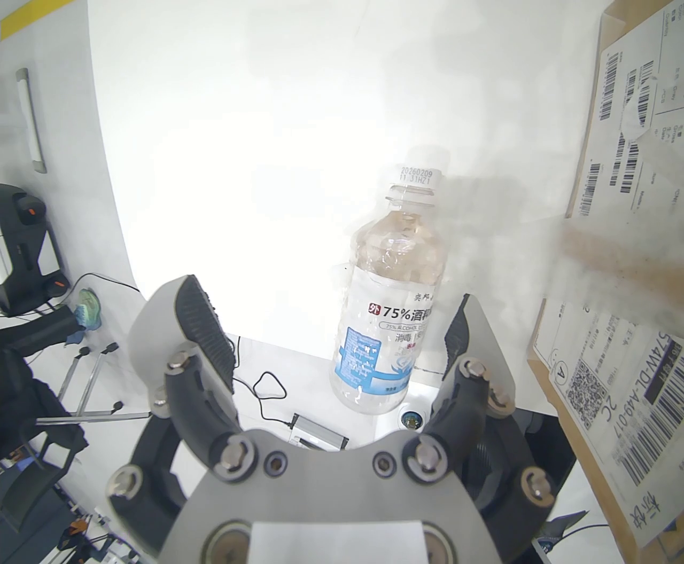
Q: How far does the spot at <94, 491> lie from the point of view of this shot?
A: 299.5 cm
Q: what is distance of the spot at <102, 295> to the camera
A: 138.1 cm
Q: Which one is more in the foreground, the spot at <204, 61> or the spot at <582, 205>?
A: the spot at <582, 205>
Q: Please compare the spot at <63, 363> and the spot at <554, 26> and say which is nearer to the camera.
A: the spot at <554, 26>
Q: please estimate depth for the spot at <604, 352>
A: 11.5 cm
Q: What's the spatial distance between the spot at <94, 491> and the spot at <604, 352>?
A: 512.0 cm
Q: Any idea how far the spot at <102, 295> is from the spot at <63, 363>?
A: 105.4 cm
